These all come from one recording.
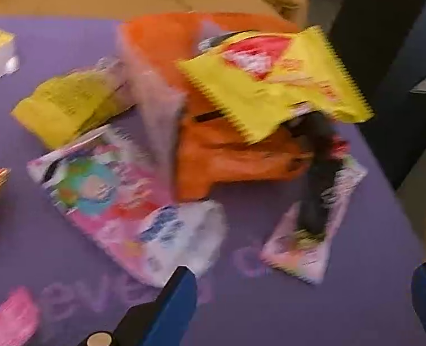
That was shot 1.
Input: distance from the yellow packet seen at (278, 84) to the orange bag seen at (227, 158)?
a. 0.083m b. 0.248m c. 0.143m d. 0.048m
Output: d
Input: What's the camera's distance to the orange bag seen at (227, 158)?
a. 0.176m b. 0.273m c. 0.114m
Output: a
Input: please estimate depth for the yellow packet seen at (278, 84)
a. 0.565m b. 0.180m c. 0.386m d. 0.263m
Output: b
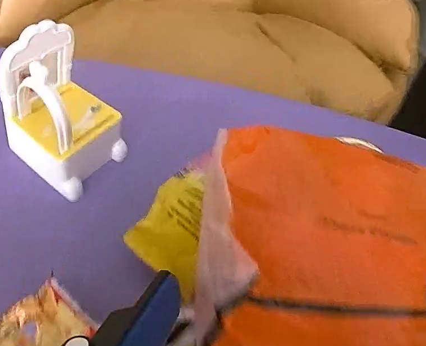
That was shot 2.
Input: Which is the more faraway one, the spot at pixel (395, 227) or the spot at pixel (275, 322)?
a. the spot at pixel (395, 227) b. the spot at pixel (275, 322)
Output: a
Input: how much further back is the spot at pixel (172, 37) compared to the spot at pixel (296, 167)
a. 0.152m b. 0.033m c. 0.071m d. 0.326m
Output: d
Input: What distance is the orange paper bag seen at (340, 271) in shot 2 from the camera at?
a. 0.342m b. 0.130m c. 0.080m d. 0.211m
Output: b
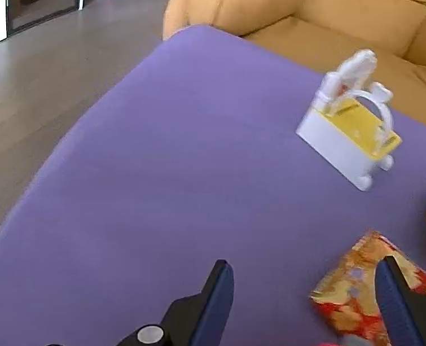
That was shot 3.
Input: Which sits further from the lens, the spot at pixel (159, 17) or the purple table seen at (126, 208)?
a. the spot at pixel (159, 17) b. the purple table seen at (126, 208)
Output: a
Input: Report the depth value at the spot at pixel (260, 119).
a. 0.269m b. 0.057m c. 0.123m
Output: a
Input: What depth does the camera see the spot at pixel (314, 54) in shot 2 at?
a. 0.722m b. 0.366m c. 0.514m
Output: c
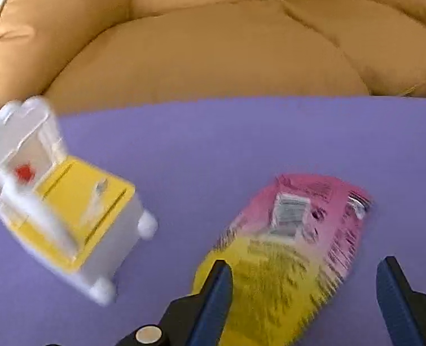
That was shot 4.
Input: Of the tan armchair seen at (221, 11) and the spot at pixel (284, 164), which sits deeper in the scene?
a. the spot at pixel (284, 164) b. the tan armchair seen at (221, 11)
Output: b
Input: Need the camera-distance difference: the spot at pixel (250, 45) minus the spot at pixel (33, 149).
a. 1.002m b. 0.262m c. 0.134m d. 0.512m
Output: b
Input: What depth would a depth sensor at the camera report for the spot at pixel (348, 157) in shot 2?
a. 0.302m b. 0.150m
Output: b
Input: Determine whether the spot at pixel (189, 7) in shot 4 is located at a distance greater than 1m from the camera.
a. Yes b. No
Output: b
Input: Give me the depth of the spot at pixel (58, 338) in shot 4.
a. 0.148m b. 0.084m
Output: a
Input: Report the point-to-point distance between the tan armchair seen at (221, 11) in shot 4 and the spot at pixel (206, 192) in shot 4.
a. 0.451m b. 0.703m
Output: a
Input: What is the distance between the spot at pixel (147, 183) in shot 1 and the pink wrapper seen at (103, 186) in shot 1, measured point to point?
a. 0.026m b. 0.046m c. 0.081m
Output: a
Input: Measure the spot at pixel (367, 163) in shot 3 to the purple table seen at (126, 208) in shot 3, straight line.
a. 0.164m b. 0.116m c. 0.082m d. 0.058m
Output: a
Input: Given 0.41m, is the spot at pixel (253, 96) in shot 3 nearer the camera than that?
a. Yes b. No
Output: a
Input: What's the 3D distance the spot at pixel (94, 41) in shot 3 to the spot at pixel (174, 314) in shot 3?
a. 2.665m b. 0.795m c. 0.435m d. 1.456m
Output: d
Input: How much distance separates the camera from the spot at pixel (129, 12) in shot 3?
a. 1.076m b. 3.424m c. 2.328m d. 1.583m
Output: d
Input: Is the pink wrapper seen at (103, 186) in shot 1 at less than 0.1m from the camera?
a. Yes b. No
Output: b
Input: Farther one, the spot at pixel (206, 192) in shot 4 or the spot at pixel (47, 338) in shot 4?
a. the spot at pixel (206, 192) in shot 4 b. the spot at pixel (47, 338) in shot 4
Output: a
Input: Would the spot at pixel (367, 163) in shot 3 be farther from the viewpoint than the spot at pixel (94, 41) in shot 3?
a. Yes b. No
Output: b
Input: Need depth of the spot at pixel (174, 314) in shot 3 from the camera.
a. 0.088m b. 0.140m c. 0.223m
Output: a
